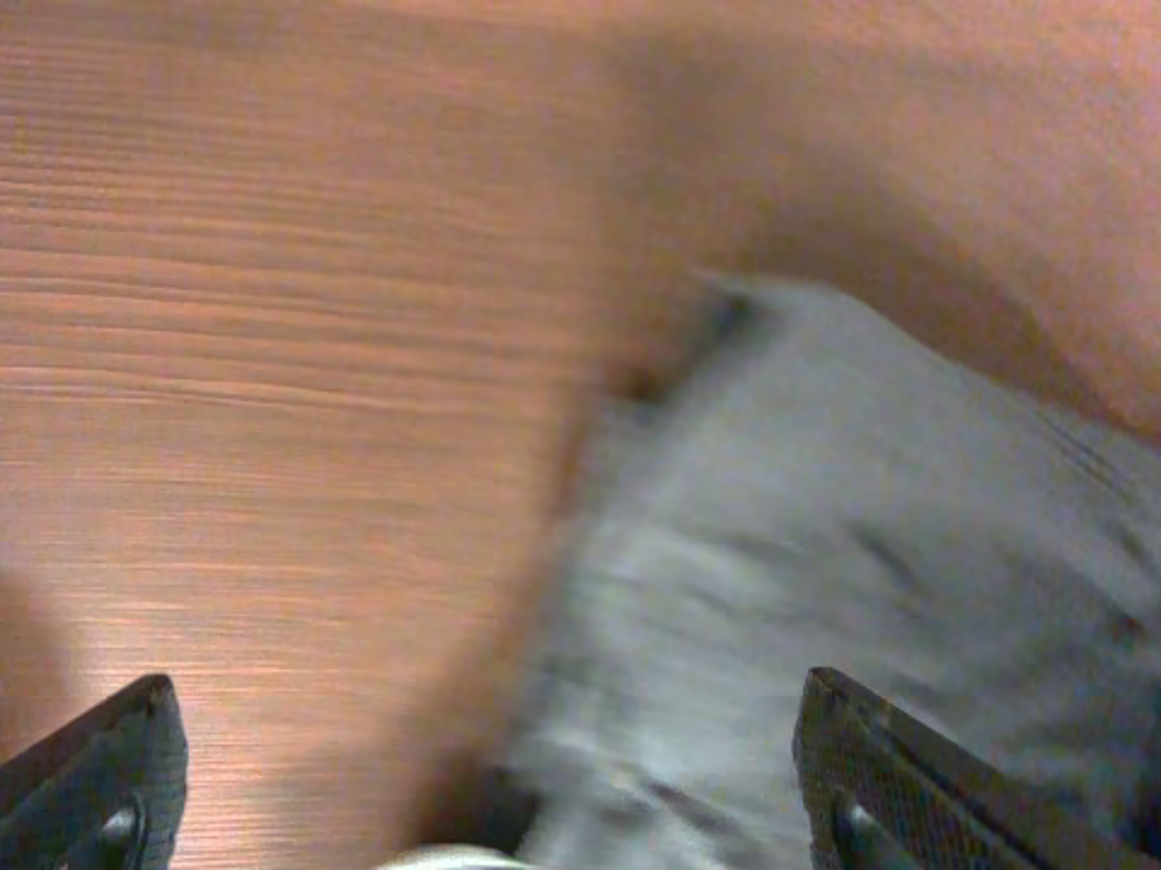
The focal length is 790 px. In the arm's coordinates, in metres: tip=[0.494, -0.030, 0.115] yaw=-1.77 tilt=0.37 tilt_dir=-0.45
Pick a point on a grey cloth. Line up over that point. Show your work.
Grey cloth: pixel (867, 518)
Where the gripper would land: (450, 514)
Gap right in the image: about 0.123 m
Gap up in the image: about -0.003 m
Image right, in the arm's axes = (cos(yaw), sin(yaw)) = (cos(-1.77), sin(-1.77)) = (-0.198, -0.980)
Image up, in the arm's axes = (-sin(yaw), cos(yaw)) = (0.980, -0.198)
Move = gap right * image right + gap up * image up = 0.123 * (-0.198, -0.980) + (-0.003) * (0.980, -0.198) = (-0.027, -0.120) m
New position = tip + move = (0.494, -0.030) + (-0.027, -0.120) = (0.467, -0.150) m
Length of the move = sqrt((-0.027)^2 + (-0.120)^2) = 0.123 m
Lined up already (within 0.02 m)? 0.123 >= 0.02, so no
